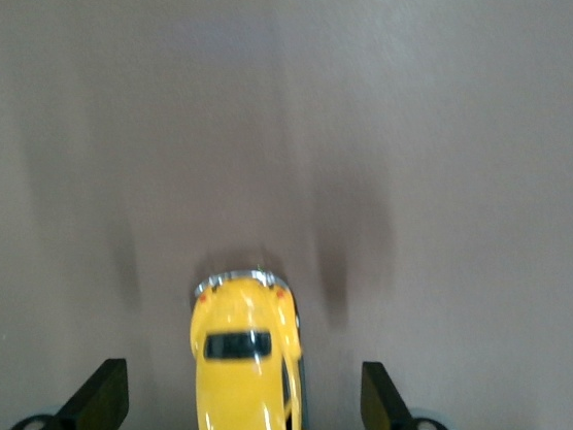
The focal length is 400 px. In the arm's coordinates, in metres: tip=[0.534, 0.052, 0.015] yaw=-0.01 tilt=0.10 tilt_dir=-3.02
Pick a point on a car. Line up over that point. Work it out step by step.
Car: at (248, 388)
Going straight down, the gripper lands at: (248, 370)
Error right in the picture ≈ 0.003 m
Error up in the picture ≈ 0.003 m
Picture right, in the arm's axes = (cos(yaw), sin(yaw)) = (cos(-0.01), sin(-0.01)) = (1.000, -0.010)
Picture up, in the arm's axes = (-sin(yaw), cos(yaw)) = (0.010, 1.000)
Move = error right · picture right + error up · picture up = 0.003 · (1.000, -0.010) + 0.003 · (0.010, 1.000) = (0.003, 0.003) m
Goal = tip + move = (0.534, 0.052) + (0.003, 0.003) = (0.537, 0.055) m
Distance to move = √(0.003² + 0.003²) = 0.004 m
Lined up before moving (within 0.02 m)? 0.004 < 0.02, so yes
